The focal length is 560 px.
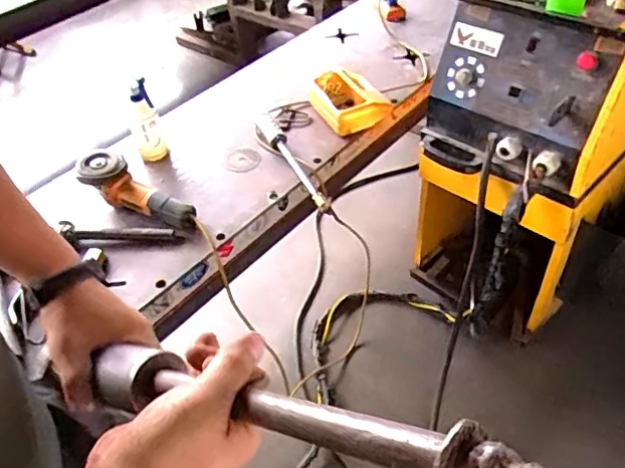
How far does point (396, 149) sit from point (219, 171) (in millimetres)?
1042

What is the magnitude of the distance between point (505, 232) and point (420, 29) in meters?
0.924

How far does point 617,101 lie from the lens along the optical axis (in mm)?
1044

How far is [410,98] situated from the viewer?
165.3 cm

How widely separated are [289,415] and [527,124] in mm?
989

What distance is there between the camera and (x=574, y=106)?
110.3 cm

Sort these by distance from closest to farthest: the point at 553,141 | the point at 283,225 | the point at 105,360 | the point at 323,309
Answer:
the point at 105,360 < the point at 553,141 < the point at 283,225 < the point at 323,309

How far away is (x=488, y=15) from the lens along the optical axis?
1190mm

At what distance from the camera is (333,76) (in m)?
1.605

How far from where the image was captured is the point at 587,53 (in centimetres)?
104.0

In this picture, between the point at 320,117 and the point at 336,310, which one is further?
the point at 336,310

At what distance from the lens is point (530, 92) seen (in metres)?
1.153

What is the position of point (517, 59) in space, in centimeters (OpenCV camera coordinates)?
(41.9, -35.6, 115.2)

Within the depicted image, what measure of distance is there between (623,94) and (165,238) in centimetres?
94.3

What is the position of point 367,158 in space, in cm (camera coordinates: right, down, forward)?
(16.3, -22.6, 168.4)

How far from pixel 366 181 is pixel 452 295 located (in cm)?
79.3

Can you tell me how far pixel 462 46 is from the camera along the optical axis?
1235 millimetres

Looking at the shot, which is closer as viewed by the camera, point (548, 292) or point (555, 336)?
point (548, 292)

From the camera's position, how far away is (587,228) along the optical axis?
4.207 ft

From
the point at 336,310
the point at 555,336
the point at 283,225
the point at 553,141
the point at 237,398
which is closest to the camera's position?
the point at 237,398

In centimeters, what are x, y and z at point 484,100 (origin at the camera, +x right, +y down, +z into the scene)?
(37.5, -29.0, 122.8)

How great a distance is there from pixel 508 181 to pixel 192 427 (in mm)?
1086
